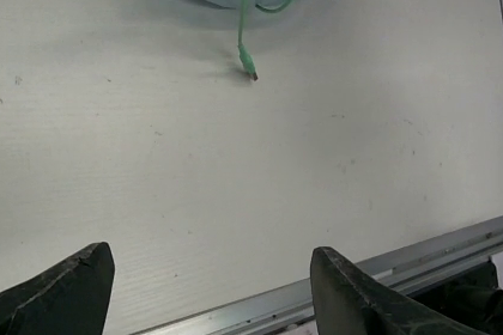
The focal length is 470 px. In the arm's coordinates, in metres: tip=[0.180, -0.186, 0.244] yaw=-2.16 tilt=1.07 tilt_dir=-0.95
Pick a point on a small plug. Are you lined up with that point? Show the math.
Small plug: pixel (252, 74)
Spot straight below the gripper: (51, 246)
Error right in the image ≈ 0.167 m
Error up in the image ≈ 0.156 m
Image right, in the arm's axes = (cos(yaw), sin(yaw)) = (cos(-2.16), sin(-2.16)) = (-0.556, -0.831)
Image up, in the arm's axes = (-sin(yaw), cos(yaw)) = (0.831, -0.556)
Move = error right · image right + error up · image up = 0.167 · (-0.556, -0.831) + 0.156 · (0.831, -0.556) = (0.037, -0.226) m
New position = tip + move = (0.180, -0.186) + (0.037, -0.226) = (0.217, -0.412) m
Length of the move = √(0.037² + (-0.226)²) = 0.229 m
Lined up (within 0.02 m)? 0.229 ≥ 0.02, so no
